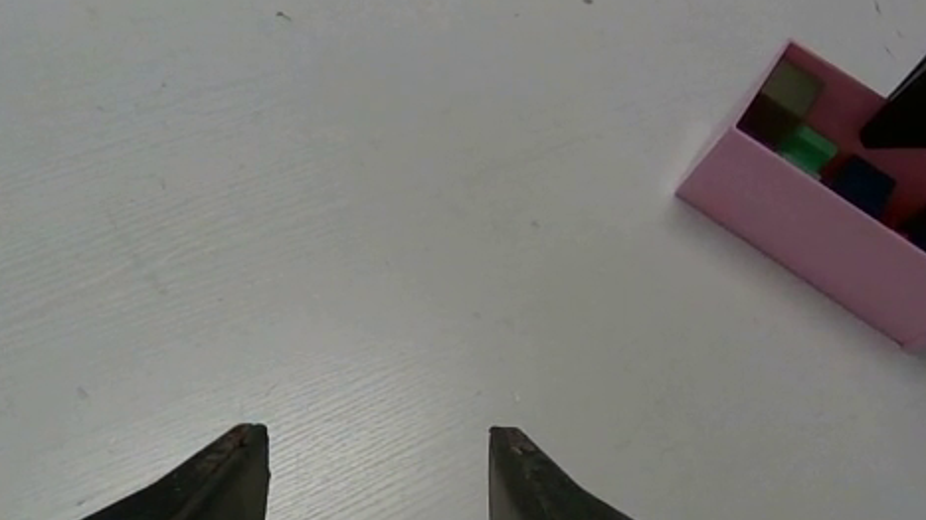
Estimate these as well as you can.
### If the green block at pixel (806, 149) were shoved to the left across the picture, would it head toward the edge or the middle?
the middle

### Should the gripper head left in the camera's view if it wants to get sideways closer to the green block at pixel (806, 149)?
no

